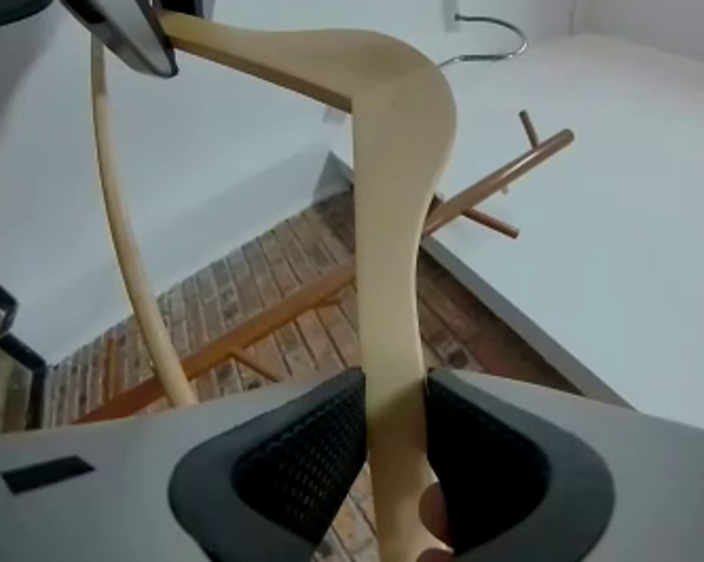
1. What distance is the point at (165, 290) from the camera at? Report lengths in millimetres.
Roughly 1054 millimetres from the viewpoint.
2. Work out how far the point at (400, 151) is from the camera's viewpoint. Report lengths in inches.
I'd estimate 4.4 inches.
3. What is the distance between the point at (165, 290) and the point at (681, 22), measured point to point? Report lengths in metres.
Just about 2.436 metres.
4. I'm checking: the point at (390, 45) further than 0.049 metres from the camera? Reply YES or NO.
YES.
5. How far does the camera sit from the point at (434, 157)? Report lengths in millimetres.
111 millimetres.
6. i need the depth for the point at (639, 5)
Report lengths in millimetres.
The depth is 761 millimetres.
